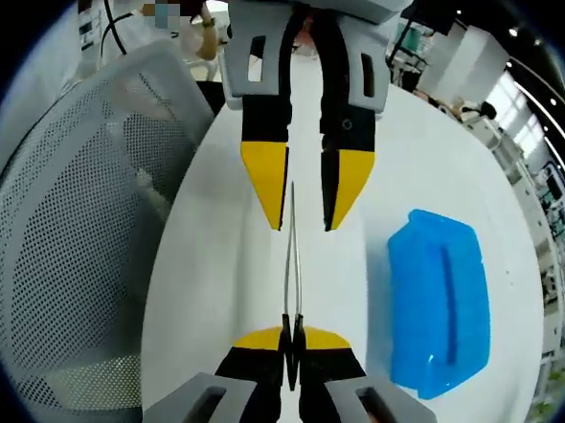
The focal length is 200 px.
Prompt: Would pixel x=389, y=349 be more than 10 centimetres from the camera in this shot? (Y/N)
Response: Y

Prompt: dist pixel x=364, y=251 to pixel x=382, y=372, in cm?
Response: 12 centimetres

Prompt: Judge whether pixel x=390, y=330 lies more than 8.6 centimetres away from the camera. (Y/N)
Response: Y

Prompt: In this picture, how far from the camera is pixel x=332, y=239, in cm?
Response: 19 centimetres

Prompt: Pixel x=332, y=239 is how far from pixel x=262, y=164, in cm?
Response: 12 centimetres

Prompt: Checking: how far is pixel x=382, y=372 from my camera right now, in cm?
Response: 12 centimetres

Prompt: What's the depth of pixel x=262, y=164 in this frame, in cm?
Response: 9 centimetres

